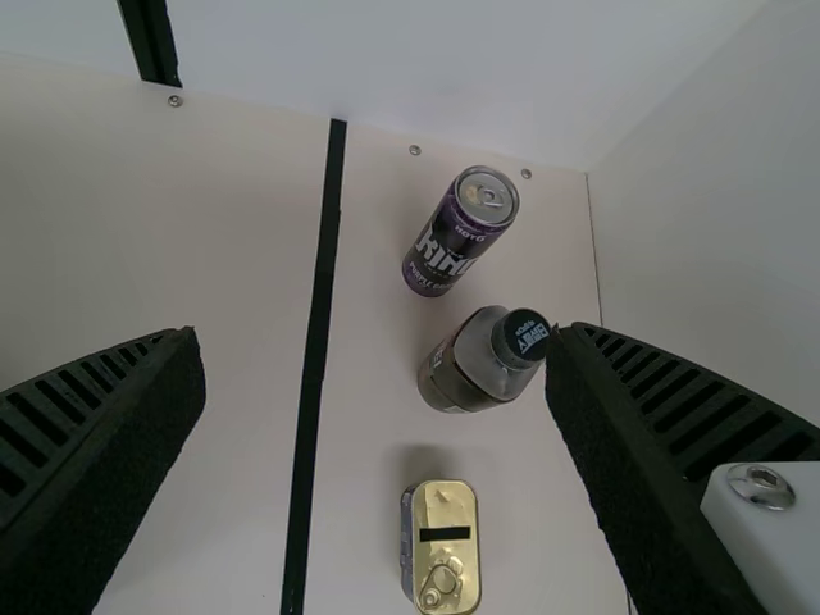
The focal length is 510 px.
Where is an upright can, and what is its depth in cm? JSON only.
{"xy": [459, 235], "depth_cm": 40.1}
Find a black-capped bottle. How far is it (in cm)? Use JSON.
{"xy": [477, 367], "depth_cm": 36.9}
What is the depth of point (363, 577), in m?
0.42
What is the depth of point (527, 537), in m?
0.47
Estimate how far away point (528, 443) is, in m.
0.50
